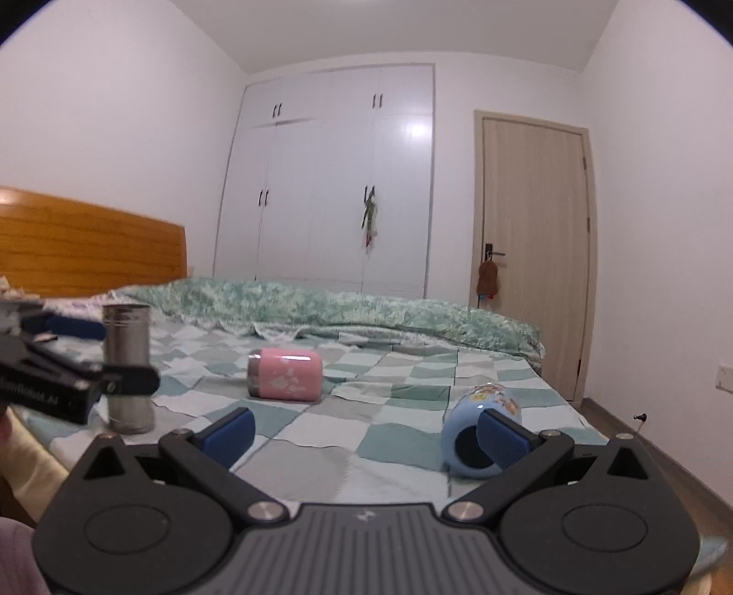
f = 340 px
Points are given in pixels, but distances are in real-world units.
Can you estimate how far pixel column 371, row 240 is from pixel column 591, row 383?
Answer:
1.85 m
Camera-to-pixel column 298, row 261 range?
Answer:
2.41 m
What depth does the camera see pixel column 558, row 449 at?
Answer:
0.08 m
